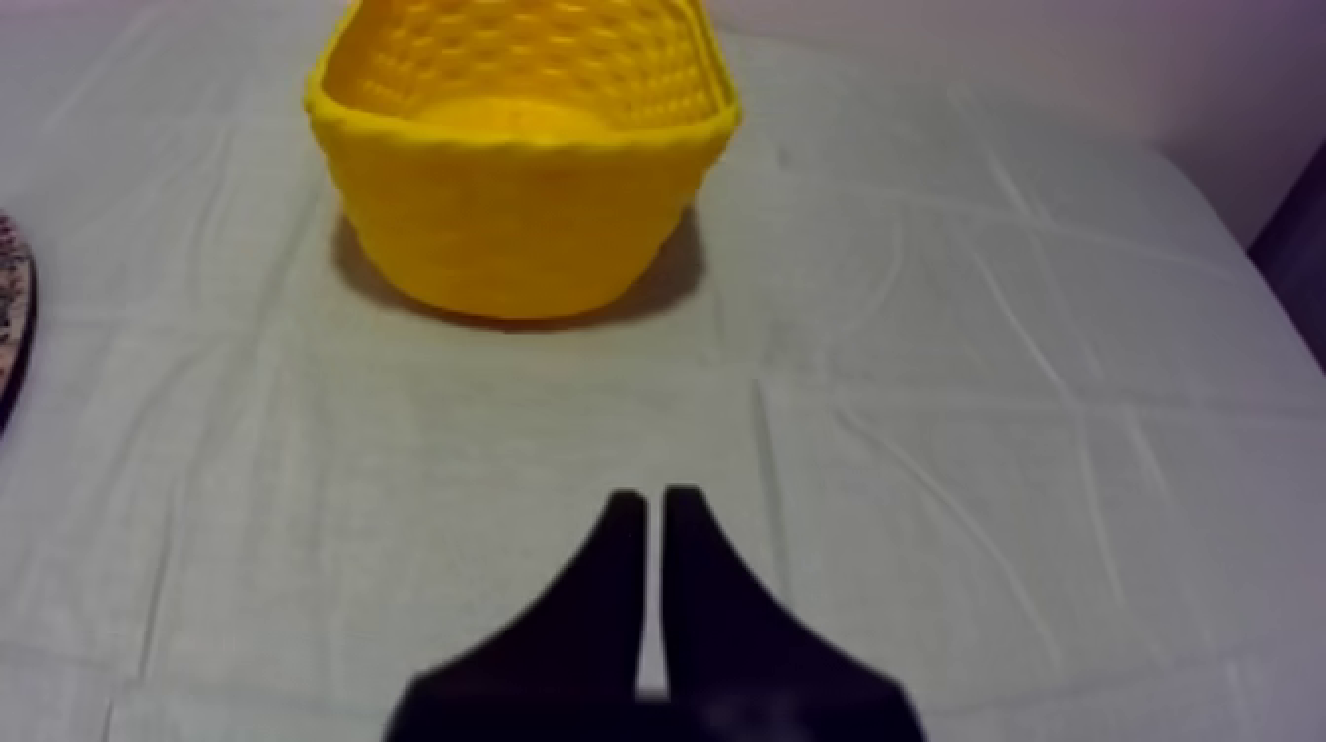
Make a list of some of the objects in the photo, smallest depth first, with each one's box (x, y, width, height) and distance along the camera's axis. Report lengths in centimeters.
- yellow plastic basket: [306, 0, 434, 318], 25.0 cm
- white tablecloth: [0, 0, 1326, 742], 36.1 cm

